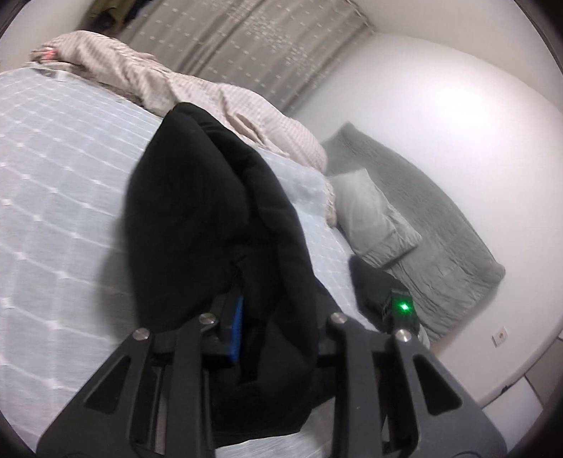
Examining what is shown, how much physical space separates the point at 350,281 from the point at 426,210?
28.87 inches

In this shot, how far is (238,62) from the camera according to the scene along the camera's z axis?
5.443 ft

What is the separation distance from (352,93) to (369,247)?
1712mm

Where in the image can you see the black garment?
[217, 219]

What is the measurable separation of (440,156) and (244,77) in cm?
190.8

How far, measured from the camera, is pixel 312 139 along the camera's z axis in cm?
112.5

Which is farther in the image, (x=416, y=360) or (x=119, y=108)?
(x=119, y=108)

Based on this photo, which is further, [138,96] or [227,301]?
[138,96]

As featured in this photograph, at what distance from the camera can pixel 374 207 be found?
1.184m

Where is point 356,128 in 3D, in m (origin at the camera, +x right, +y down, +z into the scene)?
(0.687, -0.905, 1.764)

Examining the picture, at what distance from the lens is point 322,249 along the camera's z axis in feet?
2.969

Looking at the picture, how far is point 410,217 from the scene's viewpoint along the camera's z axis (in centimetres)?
115.9

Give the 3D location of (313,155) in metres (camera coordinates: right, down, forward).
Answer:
(0.171, -0.383, 1.104)

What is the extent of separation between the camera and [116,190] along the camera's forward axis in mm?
307

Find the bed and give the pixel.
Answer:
[60, 197]

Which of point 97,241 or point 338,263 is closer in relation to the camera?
point 97,241

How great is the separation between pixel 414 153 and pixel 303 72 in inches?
60.22

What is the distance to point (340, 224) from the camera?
119.2 centimetres

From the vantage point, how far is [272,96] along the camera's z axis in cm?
208.0
